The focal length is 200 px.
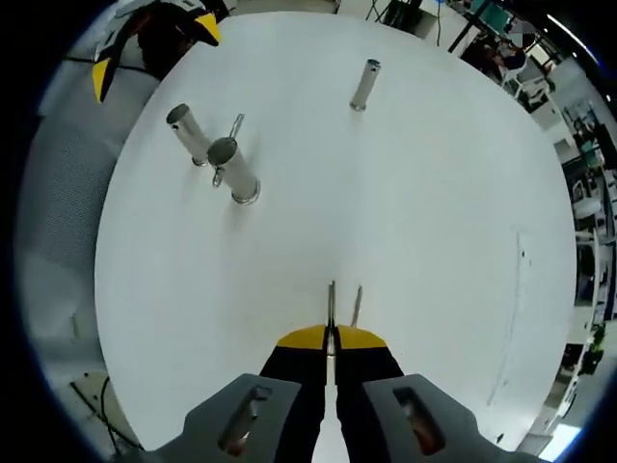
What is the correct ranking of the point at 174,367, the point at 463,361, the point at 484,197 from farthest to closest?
the point at 484,197 → the point at 463,361 → the point at 174,367

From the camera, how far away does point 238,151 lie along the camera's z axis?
0.334 ft

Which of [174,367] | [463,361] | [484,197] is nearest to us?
[174,367]

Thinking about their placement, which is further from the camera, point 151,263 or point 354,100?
point 354,100

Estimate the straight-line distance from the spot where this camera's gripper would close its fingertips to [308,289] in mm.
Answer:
38

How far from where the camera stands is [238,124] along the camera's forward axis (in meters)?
0.107

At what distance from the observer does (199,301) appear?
14.2 cm

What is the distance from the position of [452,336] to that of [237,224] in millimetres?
233

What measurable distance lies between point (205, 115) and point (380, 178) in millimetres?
197

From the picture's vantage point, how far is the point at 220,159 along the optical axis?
96 mm

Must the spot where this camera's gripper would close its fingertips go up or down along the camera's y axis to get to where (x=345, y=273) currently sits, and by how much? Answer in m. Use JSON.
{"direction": "up", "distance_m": 0.033}

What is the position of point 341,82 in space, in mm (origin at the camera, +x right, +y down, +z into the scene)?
(25, -185, 194)

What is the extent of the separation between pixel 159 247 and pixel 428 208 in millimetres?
255

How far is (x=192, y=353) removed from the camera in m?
0.132

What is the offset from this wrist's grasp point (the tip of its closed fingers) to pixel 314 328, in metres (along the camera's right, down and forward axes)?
(-0.007, -0.011, -0.021)

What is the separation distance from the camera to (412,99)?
8.04 inches

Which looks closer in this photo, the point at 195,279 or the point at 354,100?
the point at 195,279

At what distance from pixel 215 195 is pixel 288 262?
0.282 ft

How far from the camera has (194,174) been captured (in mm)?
158

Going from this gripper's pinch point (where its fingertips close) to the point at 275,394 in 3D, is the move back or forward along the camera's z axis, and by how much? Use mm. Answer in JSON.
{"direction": "back", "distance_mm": 77}

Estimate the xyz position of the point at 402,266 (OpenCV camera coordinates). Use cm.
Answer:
(7.1, 2.6, 16.6)

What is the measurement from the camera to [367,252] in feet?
0.540

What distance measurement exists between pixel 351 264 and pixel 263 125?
15.3 centimetres

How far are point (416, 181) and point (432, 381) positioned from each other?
0.210 metres

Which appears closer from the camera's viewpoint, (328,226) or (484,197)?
(328,226)

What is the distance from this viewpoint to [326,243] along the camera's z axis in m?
0.162

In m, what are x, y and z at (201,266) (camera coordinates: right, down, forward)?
(-0.098, 0.025, 0.146)
